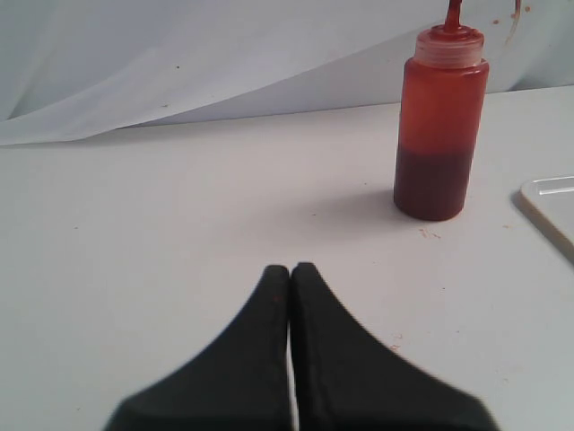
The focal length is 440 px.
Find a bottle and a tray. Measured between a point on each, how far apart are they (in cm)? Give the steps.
Bottle: pixel (441, 134), depth: about 40.6 cm
Tray: pixel (549, 204), depth: about 45.9 cm
Difference across the image: about 14.4 cm
Depth difference = 45.9 - 40.6 = 5.3 cm
Straight-line distance = sqrt(difference across the image^2 + depth difference^2) = sqrt(14.4^2 + 5.3^2) = 15.3 cm
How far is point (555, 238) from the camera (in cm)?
41.8
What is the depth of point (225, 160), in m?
0.59
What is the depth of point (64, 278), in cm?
41.8
